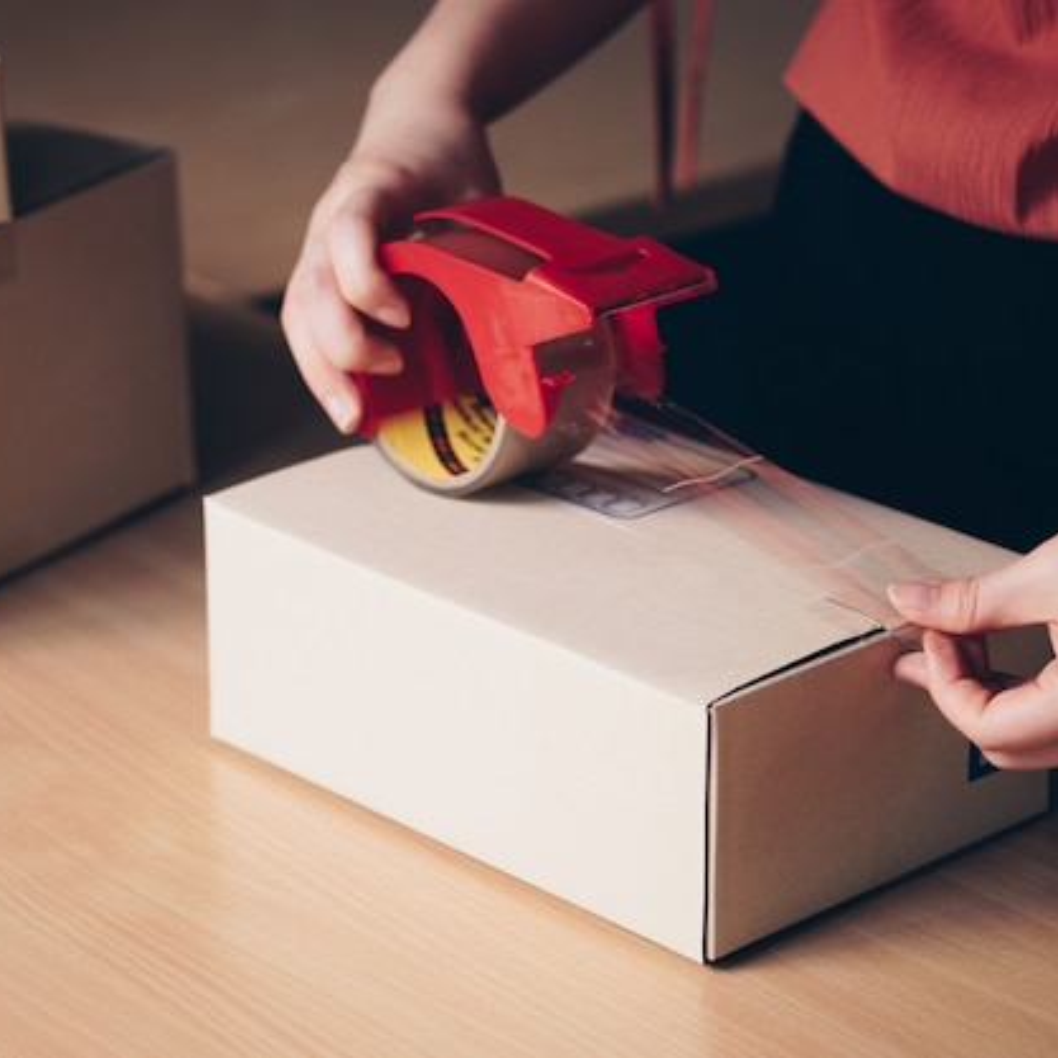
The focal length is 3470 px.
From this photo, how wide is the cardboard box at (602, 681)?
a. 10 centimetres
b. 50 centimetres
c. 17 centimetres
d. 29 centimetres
c. 17 centimetres

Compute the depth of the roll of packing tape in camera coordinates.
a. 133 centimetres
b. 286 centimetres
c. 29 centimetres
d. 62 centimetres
a. 133 centimetres

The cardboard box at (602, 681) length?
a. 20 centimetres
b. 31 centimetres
b. 31 centimetres

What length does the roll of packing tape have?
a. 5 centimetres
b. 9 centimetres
b. 9 centimetres

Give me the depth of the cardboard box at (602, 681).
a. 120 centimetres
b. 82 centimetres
a. 120 centimetres

